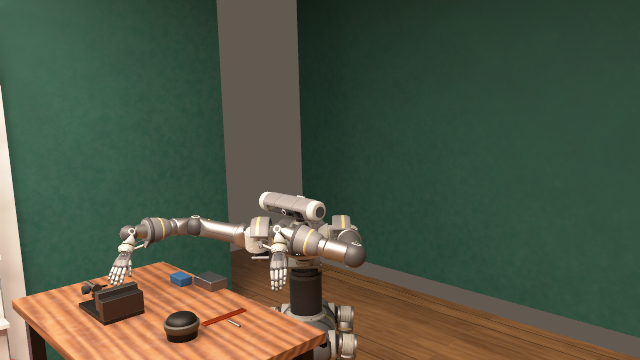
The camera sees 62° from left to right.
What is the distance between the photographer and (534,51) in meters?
3.760

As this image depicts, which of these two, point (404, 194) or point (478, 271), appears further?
point (404, 194)

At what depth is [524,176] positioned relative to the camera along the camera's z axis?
3.935 metres

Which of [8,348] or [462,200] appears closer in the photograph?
[8,348]

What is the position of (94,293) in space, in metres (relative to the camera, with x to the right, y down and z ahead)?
(-0.934, 0.470, 2.197)

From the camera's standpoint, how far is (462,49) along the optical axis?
4162 mm

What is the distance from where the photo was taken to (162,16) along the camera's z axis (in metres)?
3.605

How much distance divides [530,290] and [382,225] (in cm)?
146.3

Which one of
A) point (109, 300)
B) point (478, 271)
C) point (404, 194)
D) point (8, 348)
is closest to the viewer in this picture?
point (109, 300)

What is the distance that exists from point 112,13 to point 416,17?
7.846 feet

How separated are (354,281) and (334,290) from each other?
273mm

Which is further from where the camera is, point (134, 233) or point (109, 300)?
point (134, 233)

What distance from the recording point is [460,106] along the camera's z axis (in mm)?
4241

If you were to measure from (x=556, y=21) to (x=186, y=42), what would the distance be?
8.421 feet

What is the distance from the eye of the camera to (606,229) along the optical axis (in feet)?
11.717

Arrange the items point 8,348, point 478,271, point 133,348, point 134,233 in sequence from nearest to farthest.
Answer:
1. point 133,348
2. point 134,233
3. point 8,348
4. point 478,271

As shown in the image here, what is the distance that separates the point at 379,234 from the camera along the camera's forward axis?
5042 millimetres

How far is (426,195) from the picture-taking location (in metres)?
4.593

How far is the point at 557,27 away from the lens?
11.897 feet

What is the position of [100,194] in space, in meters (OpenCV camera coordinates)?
(-1.421, 0.094, 3.433)

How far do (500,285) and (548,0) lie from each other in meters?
2.146

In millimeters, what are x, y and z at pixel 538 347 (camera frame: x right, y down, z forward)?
(1409, 1080, 3420)

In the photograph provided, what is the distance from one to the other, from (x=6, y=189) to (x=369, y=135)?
9.900 ft
